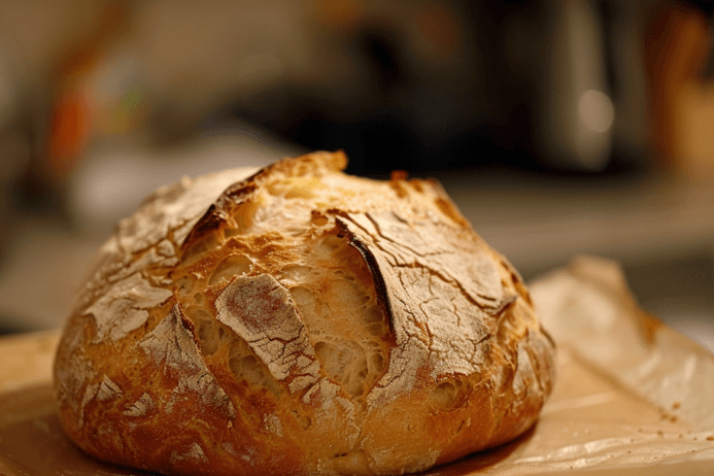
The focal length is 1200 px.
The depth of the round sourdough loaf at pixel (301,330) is 50.2 cm.
